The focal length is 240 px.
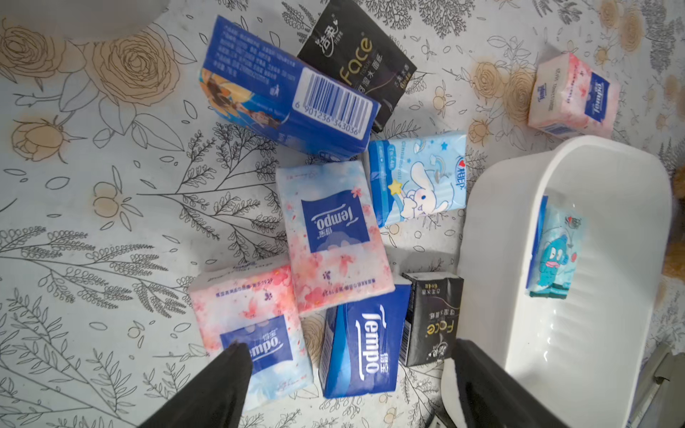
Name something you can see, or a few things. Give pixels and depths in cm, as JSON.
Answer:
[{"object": "small black packet", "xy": [434, 319], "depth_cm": 17.6}, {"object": "rabbit packet", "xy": [419, 178], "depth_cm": 15.4}, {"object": "large black packet", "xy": [359, 56], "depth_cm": 13.7}, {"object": "corner pink packet", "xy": [252, 322], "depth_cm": 12.8}, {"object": "loose dark blue packet", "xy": [364, 341], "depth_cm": 15.3}, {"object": "barcode packet", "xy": [289, 96], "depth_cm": 10.3}]

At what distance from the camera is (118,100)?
0.124m

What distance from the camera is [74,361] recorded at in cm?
12.9

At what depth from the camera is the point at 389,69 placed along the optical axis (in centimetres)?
14.5

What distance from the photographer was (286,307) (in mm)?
133

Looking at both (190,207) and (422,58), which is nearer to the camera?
(190,207)

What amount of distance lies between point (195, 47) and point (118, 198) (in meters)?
0.087

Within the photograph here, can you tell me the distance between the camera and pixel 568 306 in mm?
244

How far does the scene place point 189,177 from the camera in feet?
0.452

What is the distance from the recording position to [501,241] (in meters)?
0.158

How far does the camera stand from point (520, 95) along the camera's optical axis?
213mm

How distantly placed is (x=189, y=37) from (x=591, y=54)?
34.8 cm

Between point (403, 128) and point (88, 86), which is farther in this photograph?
point (403, 128)

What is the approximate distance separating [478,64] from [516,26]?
5.1 centimetres

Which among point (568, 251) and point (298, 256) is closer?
point (298, 256)

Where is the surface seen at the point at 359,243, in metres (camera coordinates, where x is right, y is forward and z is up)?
(0.007, 0.128, -0.014)

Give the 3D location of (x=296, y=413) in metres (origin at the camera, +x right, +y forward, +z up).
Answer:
(-0.036, 0.176, -0.135)

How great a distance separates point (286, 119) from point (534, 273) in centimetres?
21.8
